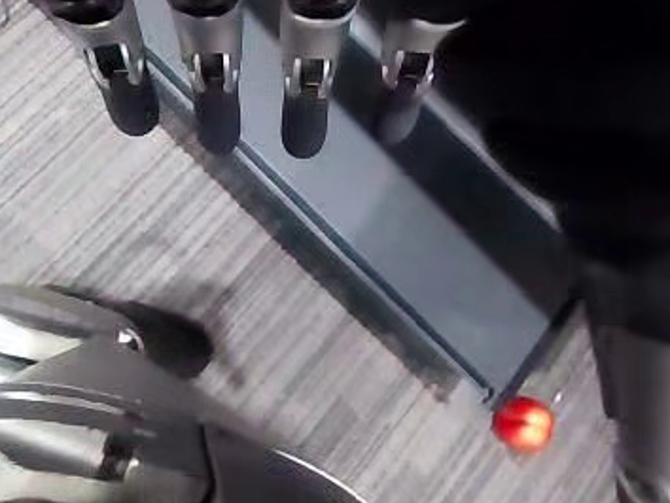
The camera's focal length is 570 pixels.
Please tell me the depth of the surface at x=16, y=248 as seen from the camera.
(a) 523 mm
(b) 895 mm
(a)
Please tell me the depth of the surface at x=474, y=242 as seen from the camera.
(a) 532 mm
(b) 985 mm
(a)
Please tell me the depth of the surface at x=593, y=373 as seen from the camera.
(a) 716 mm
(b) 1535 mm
(a)
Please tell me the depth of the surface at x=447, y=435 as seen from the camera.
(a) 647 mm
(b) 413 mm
(a)
